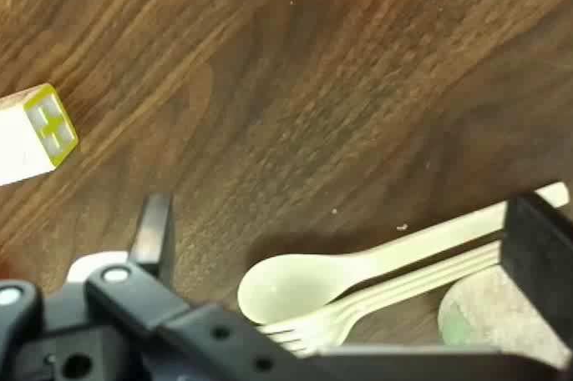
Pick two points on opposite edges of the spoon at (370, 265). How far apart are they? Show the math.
True span: about 10.8 cm
Edges: (238, 298), (475, 239)
Span in pixels = sqrt((475 - 238)^2 + (298 - 239)^2) = 244 px
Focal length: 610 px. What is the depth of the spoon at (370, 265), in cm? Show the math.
Depth = focal length * true span / span in pixels = 610 * 10.8 / 244 = 27.0 cm
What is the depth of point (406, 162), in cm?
25.7
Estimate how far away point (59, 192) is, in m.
0.290
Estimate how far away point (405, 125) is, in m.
0.251
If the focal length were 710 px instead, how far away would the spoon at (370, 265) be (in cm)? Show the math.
Depth = focal length * true span / span in pixels = 710 * 10.8 / 244 = 31.4 cm
